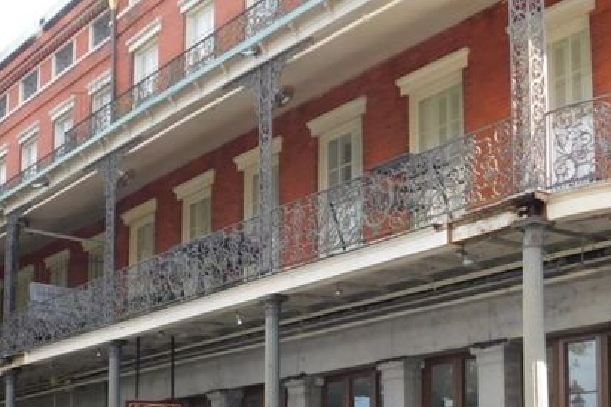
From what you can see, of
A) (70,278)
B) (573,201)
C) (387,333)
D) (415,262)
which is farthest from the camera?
(70,278)

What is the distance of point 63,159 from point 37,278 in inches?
329

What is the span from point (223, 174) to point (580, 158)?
9.86 metres

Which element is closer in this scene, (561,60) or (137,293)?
(561,60)

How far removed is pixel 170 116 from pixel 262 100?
2.79 meters

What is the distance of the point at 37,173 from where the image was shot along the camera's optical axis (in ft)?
72.9

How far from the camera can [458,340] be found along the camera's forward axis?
623 inches

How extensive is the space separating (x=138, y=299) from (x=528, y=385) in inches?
340

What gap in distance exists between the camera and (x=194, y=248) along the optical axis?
17.8 m

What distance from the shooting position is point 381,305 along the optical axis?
17064 millimetres

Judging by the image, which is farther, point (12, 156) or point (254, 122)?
point (12, 156)

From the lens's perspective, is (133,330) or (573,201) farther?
(133,330)

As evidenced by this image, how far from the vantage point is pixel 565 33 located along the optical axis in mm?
14631

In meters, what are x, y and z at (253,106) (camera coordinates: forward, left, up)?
(18.83, 0.75, 1.41)

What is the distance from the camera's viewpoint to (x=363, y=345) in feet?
57.4

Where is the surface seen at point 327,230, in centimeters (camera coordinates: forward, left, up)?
(1589, -27, -34)

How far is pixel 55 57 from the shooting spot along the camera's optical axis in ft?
94.5

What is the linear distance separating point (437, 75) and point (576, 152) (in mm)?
4657

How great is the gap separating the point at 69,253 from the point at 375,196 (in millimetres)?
13931

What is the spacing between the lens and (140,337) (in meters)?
19.6

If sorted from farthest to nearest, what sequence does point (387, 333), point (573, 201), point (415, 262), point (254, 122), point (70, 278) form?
point (70, 278) > point (254, 122) > point (387, 333) > point (415, 262) > point (573, 201)

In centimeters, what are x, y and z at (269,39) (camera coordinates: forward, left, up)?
(1597, 44, 202)

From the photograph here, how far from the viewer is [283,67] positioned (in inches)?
632
